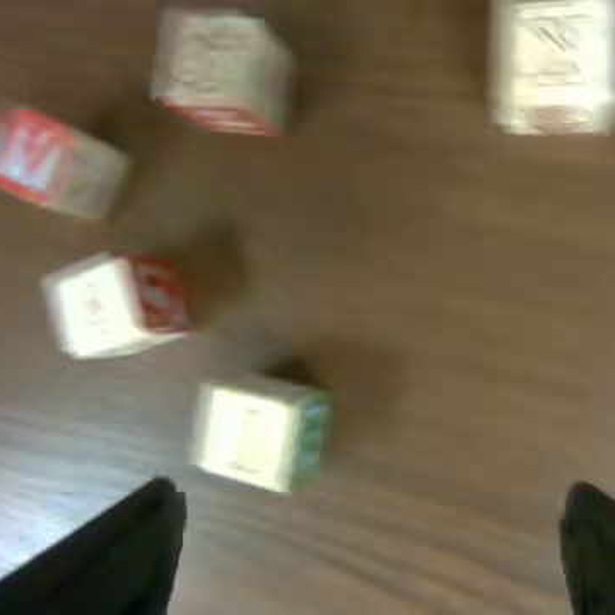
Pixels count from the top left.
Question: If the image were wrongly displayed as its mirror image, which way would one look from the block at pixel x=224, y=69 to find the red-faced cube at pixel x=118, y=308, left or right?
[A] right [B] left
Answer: A

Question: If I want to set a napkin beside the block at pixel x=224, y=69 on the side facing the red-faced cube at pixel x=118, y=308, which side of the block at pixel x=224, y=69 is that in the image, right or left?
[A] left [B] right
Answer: A

